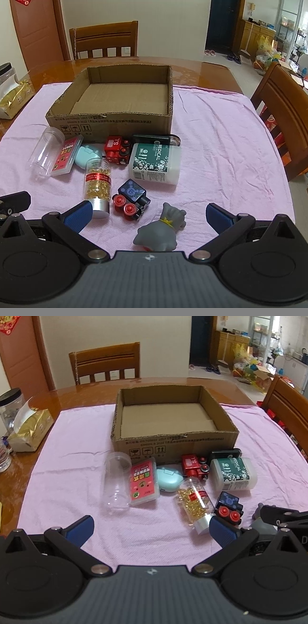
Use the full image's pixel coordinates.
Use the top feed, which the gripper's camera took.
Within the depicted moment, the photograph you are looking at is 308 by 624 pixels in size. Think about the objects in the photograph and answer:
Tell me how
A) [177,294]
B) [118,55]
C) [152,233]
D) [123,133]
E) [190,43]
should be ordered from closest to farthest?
[177,294]
[152,233]
[123,133]
[118,55]
[190,43]

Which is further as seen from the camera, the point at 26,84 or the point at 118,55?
the point at 118,55

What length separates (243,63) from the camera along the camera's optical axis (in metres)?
2.784

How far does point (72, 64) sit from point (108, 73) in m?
0.335

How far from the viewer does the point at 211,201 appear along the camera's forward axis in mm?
282

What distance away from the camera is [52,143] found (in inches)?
12.81

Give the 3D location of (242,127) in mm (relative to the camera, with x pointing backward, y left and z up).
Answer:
(-401, -221, 69)

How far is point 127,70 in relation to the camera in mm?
469

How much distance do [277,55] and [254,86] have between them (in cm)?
138.4

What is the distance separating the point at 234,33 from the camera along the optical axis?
2.880 meters

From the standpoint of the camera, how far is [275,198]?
280 mm

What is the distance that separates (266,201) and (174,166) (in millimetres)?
195

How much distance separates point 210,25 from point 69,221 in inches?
162.74

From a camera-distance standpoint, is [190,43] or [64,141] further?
[190,43]

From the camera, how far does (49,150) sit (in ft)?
1.053

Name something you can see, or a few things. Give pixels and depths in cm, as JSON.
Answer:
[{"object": "empty cardboard box", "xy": [111, 123], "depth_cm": 31.6}]

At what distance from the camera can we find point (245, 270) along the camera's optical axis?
0.139ft

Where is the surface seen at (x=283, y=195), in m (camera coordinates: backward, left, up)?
(-0.284, -0.267, -0.080)
